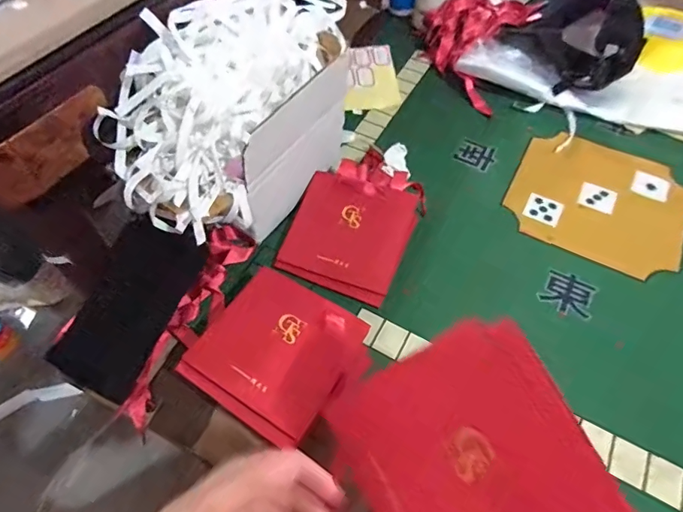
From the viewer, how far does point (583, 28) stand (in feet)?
2.45

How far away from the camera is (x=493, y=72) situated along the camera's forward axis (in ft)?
2.35

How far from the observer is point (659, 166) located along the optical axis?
664mm

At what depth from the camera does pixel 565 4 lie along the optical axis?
0.79 metres

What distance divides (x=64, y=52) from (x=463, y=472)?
457 mm

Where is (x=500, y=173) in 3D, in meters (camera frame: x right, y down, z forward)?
(0.224, -0.118, 0.652)

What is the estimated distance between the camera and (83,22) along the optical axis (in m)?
0.37

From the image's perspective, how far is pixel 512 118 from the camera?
2.325ft

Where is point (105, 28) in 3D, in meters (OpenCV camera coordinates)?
(-0.219, -0.211, 0.387)

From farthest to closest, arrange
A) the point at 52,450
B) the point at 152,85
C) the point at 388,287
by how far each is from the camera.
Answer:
the point at 52,450
the point at 388,287
the point at 152,85

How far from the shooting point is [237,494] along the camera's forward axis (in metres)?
0.28

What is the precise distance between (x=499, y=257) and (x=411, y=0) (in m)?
0.55

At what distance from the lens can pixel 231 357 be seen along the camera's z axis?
438 millimetres

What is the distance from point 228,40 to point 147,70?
8.9 cm

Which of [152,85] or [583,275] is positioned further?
[583,275]

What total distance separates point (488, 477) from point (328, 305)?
0.804ft

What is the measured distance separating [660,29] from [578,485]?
0.84 metres

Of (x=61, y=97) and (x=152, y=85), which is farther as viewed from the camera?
(x=152, y=85)

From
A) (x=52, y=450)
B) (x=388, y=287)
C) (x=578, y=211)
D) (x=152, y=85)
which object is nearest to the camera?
(x=152, y=85)

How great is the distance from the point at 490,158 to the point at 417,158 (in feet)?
0.35

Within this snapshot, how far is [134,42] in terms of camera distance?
1.358 feet

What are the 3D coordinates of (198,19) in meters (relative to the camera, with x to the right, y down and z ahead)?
(-0.146, -0.241, 0.434)

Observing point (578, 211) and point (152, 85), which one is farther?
point (578, 211)
